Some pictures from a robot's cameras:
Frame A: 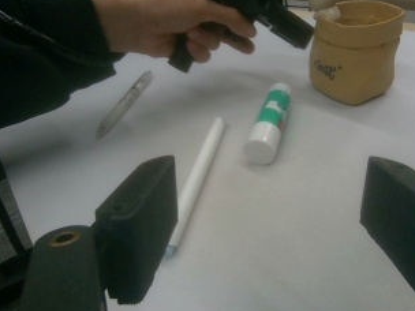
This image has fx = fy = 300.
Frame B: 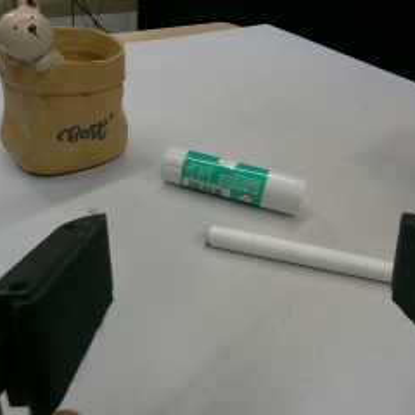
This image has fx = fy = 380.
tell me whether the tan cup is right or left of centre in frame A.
right
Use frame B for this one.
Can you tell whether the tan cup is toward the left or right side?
left
